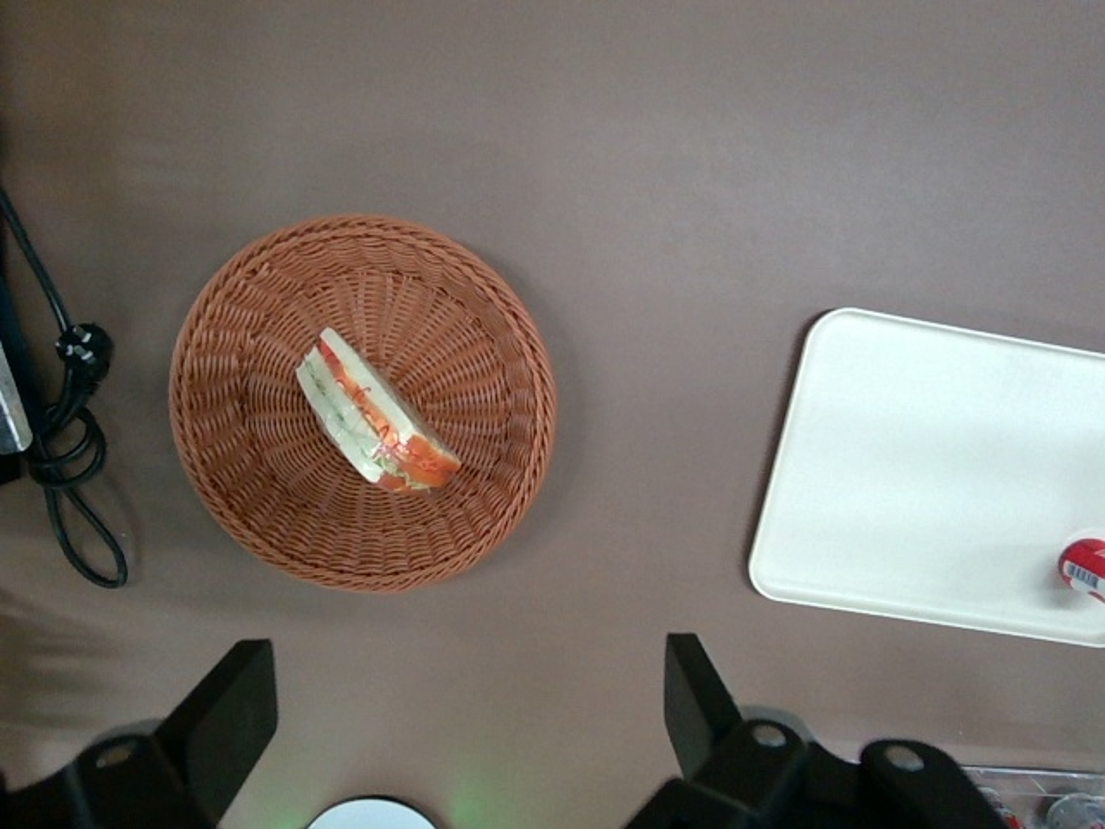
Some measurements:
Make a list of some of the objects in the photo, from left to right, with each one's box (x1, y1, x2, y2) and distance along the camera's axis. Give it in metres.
- brown wicker basket: [171, 216, 556, 592]; 0.536 m
- sandwich: [295, 328, 461, 492]; 0.463 m
- white rectangular tray: [749, 309, 1105, 648]; 0.587 m
- clear plastic container: [965, 765, 1105, 829]; 0.667 m

